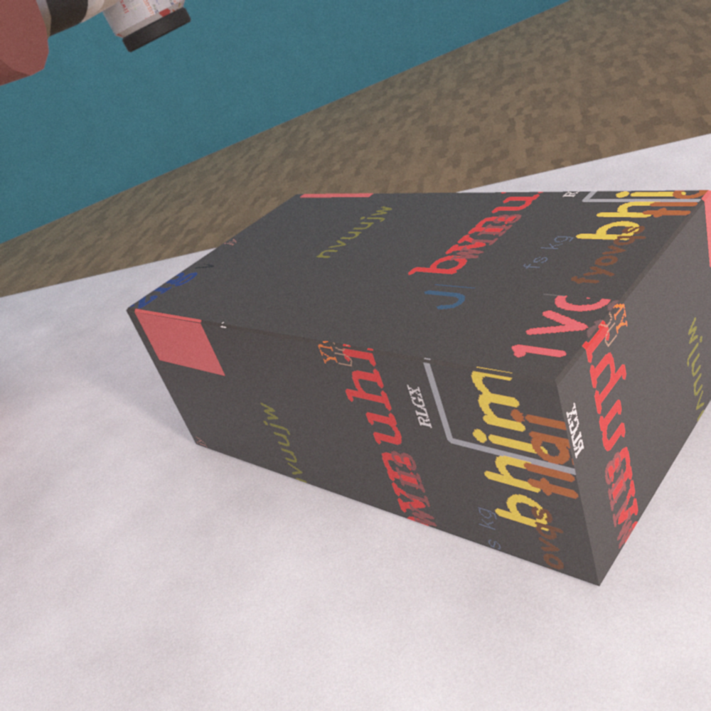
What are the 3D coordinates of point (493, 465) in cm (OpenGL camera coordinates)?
(3.4, -2.7, -19.0)

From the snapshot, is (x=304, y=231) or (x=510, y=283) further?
(x=304, y=231)

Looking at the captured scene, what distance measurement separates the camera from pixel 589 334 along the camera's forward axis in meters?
0.171

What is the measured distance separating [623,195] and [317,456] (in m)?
0.122

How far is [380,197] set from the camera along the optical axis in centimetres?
28.8

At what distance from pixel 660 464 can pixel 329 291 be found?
0.106m

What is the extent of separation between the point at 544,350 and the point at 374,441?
65 mm

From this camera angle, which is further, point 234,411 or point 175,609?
point 234,411

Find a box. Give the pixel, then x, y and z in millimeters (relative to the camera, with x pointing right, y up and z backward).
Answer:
[455, 356], at (23, 0, -180)

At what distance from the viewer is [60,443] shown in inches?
13.36

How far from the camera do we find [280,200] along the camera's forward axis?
8.539 feet

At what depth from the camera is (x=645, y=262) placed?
19.0 centimetres

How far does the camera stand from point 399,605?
206 millimetres

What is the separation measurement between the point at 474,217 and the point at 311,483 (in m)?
0.103

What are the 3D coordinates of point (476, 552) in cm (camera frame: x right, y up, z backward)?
(3.3, -5.5, -21.3)

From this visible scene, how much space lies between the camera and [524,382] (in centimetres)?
16.6

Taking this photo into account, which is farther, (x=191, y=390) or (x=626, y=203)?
(x=191, y=390)

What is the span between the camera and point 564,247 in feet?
0.687
